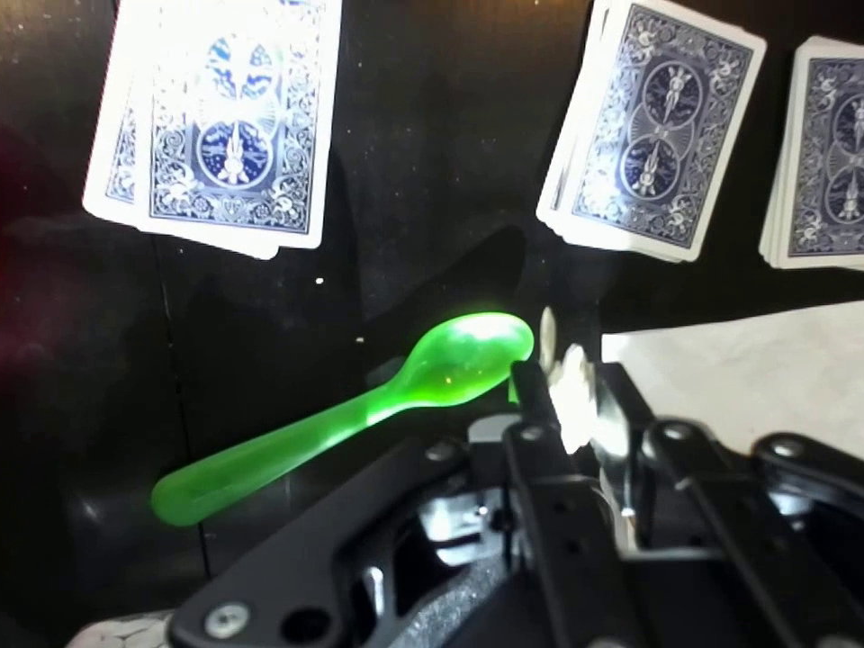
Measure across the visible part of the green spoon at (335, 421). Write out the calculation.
Actual span: about 16.0 cm
Opposite edges: (155, 511), (528, 325)
Apparent span = sqrt((528 - 155)^2 + (511 - 325)^2) = 417 px
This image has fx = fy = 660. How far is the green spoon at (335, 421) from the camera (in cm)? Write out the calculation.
Distance from the camera = focal length * actual span / apparent span = 660 * 16.0 / 417 = 25.3 cm
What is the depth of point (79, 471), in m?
0.25
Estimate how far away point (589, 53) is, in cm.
24.1
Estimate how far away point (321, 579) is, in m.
0.09
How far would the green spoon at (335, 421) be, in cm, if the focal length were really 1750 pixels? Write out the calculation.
Distance from the camera = focal length * actual span / apparent span = 1750 * 16.0 / 417 = 67.1 cm
